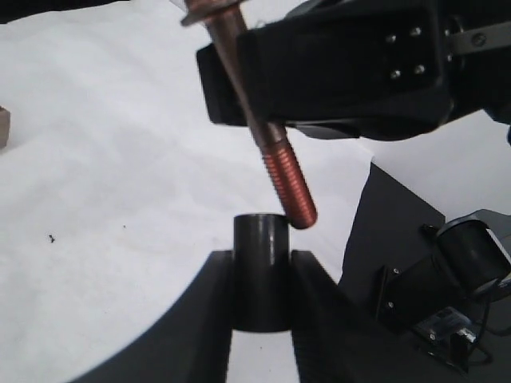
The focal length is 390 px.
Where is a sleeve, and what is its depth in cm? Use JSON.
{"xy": [262, 271], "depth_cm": 10.6}
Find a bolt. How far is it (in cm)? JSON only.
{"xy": [286, 181], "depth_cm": 11.5}
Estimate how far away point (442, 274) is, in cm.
48.3
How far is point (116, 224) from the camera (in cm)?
43.0
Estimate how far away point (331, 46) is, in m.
0.11
